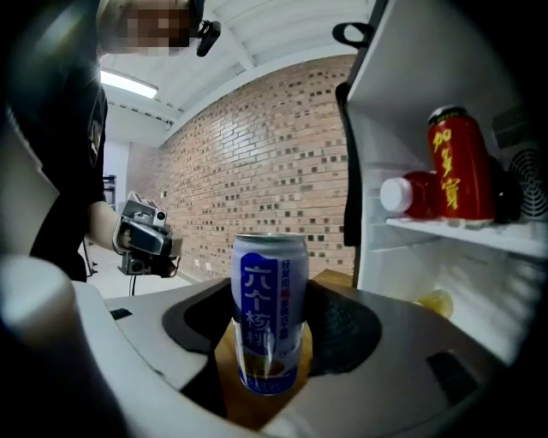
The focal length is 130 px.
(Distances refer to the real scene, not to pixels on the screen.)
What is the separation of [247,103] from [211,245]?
1612mm

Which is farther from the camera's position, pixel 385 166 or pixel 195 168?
pixel 195 168

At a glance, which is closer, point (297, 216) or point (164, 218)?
point (164, 218)

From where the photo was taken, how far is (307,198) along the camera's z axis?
36.65 inches

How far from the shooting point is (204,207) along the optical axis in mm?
1418

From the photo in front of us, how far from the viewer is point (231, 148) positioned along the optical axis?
1.187 meters

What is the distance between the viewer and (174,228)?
1796 mm

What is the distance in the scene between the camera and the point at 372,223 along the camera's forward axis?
0.173 m

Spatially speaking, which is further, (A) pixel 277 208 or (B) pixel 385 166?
(A) pixel 277 208

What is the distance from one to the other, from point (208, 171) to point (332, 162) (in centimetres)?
127.3

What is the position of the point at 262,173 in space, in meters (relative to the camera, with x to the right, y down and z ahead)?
(-0.094, -0.365, 1.072)

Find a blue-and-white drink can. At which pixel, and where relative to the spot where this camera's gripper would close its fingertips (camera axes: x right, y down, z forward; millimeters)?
(270, 313), offset (5, 5, -41)

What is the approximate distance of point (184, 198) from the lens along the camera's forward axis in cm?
158.7

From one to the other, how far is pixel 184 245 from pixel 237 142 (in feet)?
5.300

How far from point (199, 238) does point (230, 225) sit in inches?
23.93

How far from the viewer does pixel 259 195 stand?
1.100m

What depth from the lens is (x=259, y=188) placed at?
1096mm

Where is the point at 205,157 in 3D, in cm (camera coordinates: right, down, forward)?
(-79.5, -68.5, 135.1)
